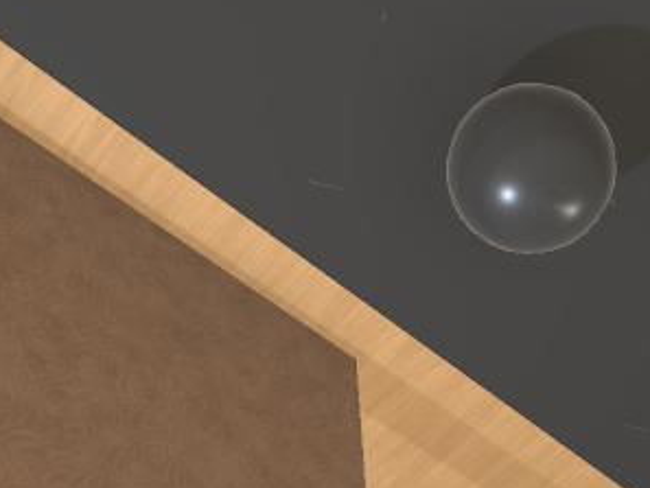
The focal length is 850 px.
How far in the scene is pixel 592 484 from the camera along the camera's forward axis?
1205 mm

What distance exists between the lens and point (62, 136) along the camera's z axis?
967mm

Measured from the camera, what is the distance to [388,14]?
293 mm

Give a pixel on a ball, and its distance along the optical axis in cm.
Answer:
(530, 167), 25.9 cm

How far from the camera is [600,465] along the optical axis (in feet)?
1.26

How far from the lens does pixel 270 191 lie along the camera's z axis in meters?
0.32

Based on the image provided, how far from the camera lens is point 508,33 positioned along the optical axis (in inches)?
11.63
